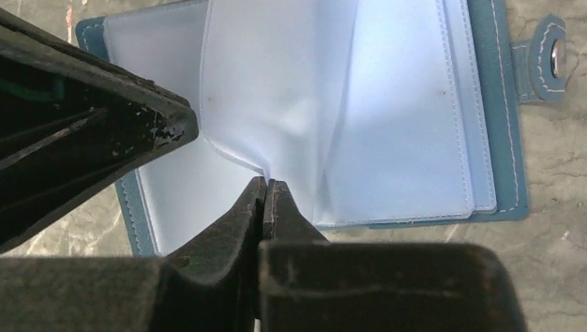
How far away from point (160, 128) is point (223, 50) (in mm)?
36

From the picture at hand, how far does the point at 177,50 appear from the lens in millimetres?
162

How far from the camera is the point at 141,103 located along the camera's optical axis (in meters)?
0.130

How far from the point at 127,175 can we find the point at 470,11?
0.160 meters

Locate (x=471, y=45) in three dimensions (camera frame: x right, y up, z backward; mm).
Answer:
(61, 42, -139)

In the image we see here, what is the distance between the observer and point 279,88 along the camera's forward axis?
5.88 inches

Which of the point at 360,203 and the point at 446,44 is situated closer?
the point at 446,44

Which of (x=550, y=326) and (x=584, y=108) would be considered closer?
(x=584, y=108)

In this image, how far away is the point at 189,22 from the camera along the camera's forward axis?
158 mm

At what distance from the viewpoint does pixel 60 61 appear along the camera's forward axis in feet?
0.348

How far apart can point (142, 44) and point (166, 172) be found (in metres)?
0.057

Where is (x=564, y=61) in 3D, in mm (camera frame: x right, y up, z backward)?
(91, 35, -135)

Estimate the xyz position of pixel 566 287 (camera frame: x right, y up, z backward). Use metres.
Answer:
(0.100, -0.044, -0.153)

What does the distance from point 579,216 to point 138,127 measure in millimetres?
156

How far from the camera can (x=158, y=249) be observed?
19.8cm

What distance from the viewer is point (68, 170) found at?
0.406 ft

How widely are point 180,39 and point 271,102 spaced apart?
4.7 cm

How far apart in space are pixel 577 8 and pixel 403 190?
0.083 meters

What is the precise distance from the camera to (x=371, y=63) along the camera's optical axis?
0.148 m

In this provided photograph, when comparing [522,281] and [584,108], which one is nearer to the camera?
[584,108]

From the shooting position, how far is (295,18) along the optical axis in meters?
0.144
